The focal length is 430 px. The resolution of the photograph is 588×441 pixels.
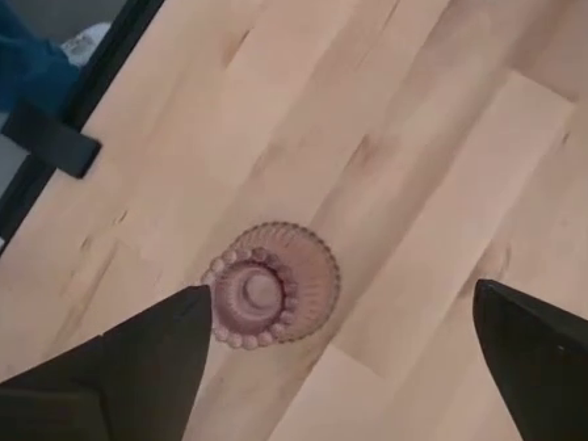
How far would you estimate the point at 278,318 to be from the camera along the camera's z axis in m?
0.159

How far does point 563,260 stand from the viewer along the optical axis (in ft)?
0.763

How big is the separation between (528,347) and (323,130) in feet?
0.614

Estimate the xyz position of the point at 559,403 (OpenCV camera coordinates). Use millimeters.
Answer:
(48, 33, 74)

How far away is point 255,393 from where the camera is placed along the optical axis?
243mm

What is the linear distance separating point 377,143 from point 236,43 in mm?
106

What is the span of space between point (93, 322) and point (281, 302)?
151 millimetres

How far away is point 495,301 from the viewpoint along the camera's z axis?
0.313 ft

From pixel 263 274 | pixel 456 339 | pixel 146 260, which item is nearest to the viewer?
pixel 263 274

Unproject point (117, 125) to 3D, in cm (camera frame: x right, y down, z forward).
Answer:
(-10.9, -5.9, 26.8)

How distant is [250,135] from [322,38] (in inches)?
2.91

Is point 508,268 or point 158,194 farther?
point 158,194

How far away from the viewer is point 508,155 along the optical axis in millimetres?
240

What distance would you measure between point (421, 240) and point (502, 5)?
5.77 inches

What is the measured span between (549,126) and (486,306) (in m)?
0.187

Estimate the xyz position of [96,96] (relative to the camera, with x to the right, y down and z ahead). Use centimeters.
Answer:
(-12.2, -7.7, 26.8)

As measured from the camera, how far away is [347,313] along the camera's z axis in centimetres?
24.2

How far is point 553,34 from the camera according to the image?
9.55 inches

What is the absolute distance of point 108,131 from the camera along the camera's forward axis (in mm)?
268

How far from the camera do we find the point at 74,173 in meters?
0.260

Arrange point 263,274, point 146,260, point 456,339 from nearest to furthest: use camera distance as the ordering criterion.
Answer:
point 263,274
point 456,339
point 146,260

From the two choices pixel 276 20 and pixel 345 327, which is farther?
pixel 276 20
